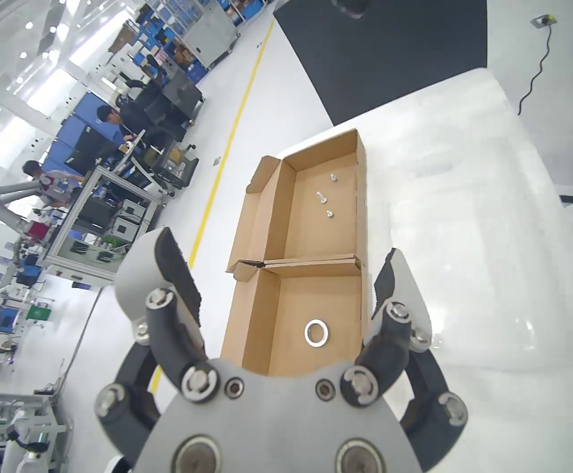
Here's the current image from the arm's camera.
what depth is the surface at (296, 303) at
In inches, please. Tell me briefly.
Somewhere near 18.7 inches.
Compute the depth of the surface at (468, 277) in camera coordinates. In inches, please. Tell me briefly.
That's 12.5 inches.
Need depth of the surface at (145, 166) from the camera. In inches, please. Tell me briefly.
Maybe 114.7 inches.
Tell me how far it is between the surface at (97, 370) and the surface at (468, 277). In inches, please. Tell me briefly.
Best guess: 137.6 inches.
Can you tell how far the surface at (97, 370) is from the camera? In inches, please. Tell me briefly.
Depth: 92.7 inches.
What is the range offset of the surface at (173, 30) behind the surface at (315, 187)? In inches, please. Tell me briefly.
Looks like 157.0 inches.
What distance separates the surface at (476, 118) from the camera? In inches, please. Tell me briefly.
It's roughly 15.8 inches from the lens.
